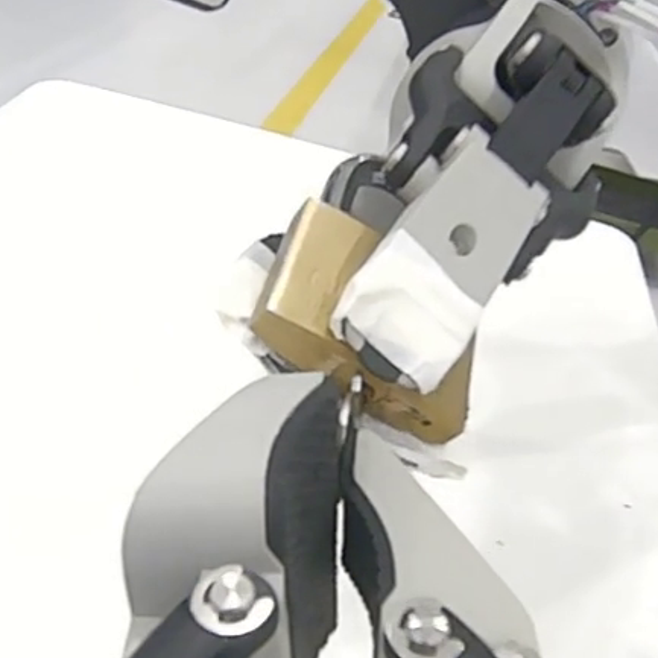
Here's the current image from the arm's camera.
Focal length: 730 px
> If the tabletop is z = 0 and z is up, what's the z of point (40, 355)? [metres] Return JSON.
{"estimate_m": 0.000}
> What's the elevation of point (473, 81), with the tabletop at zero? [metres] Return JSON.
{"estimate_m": 0.249}
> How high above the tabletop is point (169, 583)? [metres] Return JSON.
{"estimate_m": 0.212}
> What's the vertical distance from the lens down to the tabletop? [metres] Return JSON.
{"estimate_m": 0.296}
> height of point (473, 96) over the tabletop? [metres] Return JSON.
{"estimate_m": 0.247}
